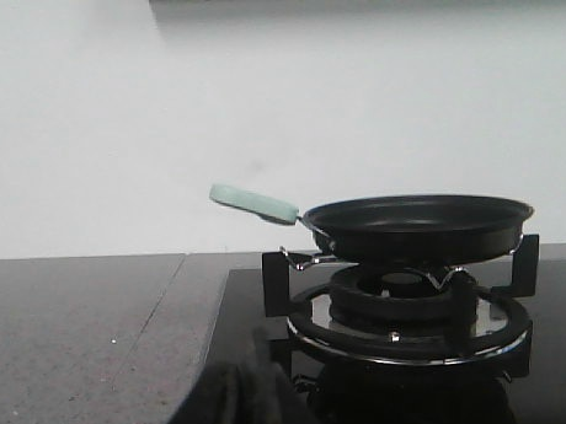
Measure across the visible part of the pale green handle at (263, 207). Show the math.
Physical span ~ 6.3 cm
Edge pixels: (211, 192), (297, 217)
Span in pixels = sqrt((297 - 211)**2 + (217 - 192)**2) = 90 px
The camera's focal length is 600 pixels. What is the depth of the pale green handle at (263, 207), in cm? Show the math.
Distance = focal length * physical span / span in pixels = 600 * 6.3 / 90 = 42.0 cm
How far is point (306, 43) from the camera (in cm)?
67.9
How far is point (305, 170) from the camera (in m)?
0.72
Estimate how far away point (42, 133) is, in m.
0.72
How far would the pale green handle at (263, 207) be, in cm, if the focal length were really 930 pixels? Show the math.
Distance = focal length * physical span / span in pixels = 930 * 6.3 / 90 = 65.1 cm
